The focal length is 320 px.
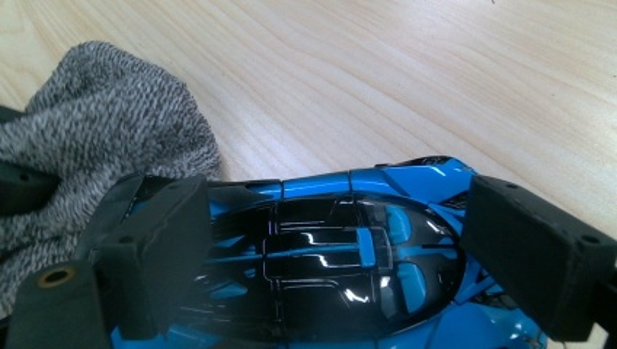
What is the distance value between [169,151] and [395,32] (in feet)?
0.458

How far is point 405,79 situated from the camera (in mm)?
163

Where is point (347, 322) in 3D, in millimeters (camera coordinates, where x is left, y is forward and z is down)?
(-11, 88, 41)

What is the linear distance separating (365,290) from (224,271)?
4.1 centimetres

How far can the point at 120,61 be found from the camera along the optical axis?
13.8 centimetres

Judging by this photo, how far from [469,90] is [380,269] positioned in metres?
0.112

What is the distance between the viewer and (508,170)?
0.135m

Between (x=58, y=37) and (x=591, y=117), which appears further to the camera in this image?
(x=58, y=37)

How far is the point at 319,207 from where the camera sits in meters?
0.100

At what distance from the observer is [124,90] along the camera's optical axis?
0.401 feet

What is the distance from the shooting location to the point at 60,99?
0.443 feet

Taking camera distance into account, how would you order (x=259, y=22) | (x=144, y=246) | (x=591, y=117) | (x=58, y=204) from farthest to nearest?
(x=259, y=22) > (x=591, y=117) > (x=58, y=204) > (x=144, y=246)

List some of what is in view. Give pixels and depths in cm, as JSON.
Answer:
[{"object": "fabric", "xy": [95, 124], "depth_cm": 11.9}]

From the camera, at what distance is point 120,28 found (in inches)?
8.01

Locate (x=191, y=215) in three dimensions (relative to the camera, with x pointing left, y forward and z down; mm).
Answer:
(28, 76, 10)

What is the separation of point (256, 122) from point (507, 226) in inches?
4.64

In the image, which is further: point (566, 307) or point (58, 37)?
point (58, 37)

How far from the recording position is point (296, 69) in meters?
0.173
